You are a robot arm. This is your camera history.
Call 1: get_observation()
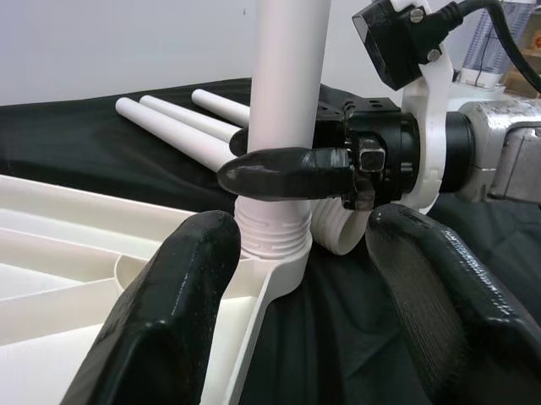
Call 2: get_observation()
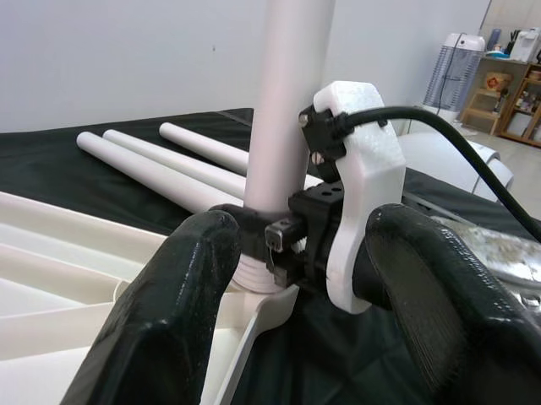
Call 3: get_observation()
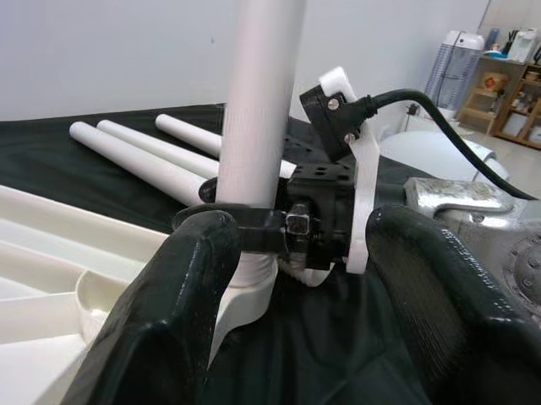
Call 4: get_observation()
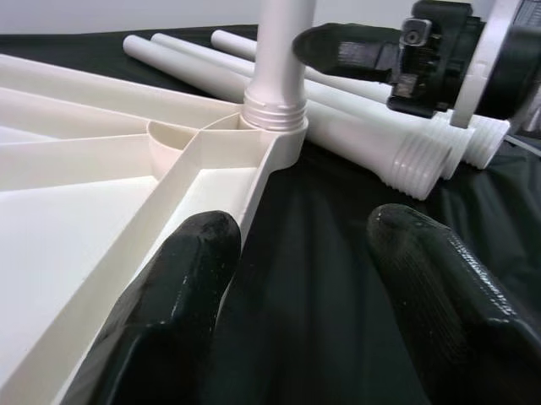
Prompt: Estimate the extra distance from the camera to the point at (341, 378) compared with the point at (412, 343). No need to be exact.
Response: 91mm.

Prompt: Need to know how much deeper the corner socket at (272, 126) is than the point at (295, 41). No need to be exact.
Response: 36mm.

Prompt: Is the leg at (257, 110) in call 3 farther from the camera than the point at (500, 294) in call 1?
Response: Yep.

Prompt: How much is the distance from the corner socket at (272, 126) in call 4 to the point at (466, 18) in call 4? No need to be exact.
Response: 133mm.

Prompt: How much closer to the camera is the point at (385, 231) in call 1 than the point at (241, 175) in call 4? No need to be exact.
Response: 158mm.

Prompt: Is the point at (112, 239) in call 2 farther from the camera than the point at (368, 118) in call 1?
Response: Yep.

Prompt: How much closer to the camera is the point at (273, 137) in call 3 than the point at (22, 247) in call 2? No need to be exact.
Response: 66mm.

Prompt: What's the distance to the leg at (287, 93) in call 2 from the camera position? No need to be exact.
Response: 190mm.

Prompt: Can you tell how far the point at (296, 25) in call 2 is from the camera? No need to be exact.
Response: 182mm.

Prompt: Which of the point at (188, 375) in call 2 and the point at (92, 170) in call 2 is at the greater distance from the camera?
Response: The point at (92, 170) in call 2.

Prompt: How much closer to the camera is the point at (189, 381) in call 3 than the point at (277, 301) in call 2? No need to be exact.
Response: 175mm.

